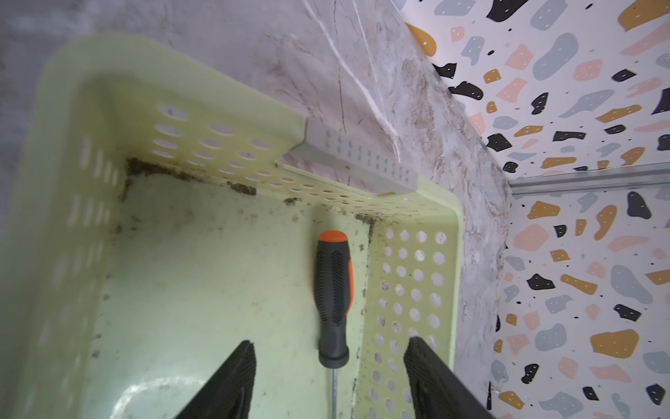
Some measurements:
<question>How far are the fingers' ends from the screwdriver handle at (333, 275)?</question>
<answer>The screwdriver handle at (333, 275) lies roughly 8.2 cm from the fingertips.</answer>
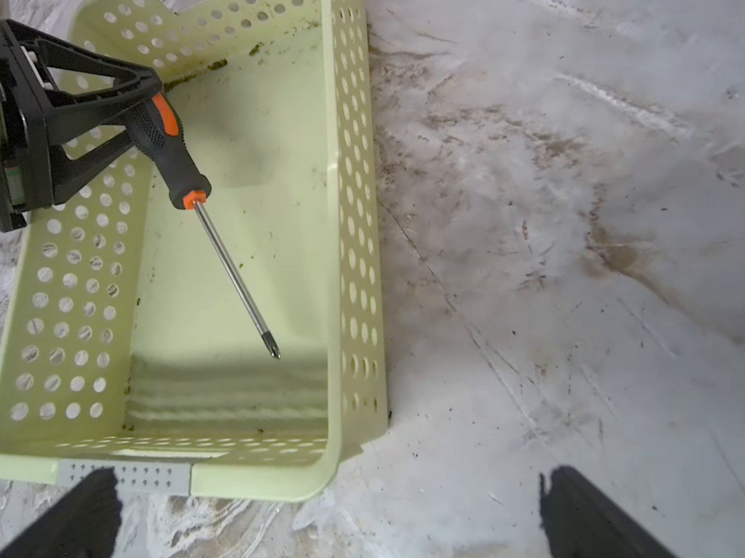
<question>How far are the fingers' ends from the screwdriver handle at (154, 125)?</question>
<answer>The screwdriver handle at (154, 125) lies roughly 22.5 cm from the fingertips.</answer>
